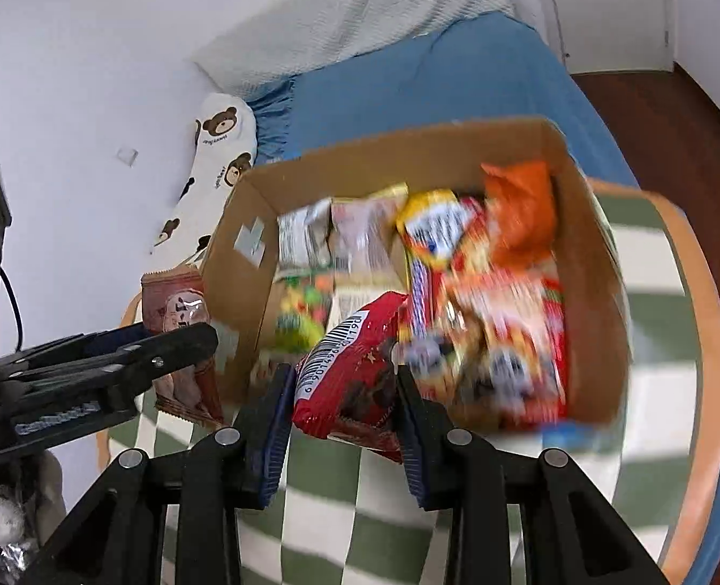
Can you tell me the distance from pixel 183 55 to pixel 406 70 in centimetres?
107.2

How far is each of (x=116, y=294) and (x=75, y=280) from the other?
0.163 metres

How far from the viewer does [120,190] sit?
2.974 feet

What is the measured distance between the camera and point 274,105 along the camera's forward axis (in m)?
1.232

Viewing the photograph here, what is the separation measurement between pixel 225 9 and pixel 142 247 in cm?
109.1

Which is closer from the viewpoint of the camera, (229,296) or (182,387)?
(182,387)

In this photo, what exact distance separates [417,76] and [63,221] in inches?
49.34

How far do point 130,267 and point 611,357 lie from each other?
48.43 inches

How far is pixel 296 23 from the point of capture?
104.7 centimetres

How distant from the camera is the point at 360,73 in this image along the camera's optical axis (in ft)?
3.561

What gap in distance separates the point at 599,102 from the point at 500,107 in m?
0.902

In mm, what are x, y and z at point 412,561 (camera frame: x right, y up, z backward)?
(50, -239, -221)

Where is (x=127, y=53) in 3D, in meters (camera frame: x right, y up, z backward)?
(-0.942, 0.982, -0.835)

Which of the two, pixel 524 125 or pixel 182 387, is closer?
pixel 182 387

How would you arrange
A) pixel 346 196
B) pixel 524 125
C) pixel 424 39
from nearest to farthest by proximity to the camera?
pixel 524 125 < pixel 346 196 < pixel 424 39

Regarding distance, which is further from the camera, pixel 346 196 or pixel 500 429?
pixel 346 196

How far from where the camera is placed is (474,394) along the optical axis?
0.207 metres

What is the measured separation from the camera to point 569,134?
24.78 inches

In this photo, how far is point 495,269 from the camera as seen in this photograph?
0.256 metres

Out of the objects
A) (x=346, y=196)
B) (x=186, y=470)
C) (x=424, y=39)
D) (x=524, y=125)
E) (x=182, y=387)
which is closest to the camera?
(x=186, y=470)

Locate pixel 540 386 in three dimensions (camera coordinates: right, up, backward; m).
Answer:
(0.124, -0.064, -0.196)

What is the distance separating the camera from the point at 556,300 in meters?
0.252

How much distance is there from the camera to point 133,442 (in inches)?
15.38
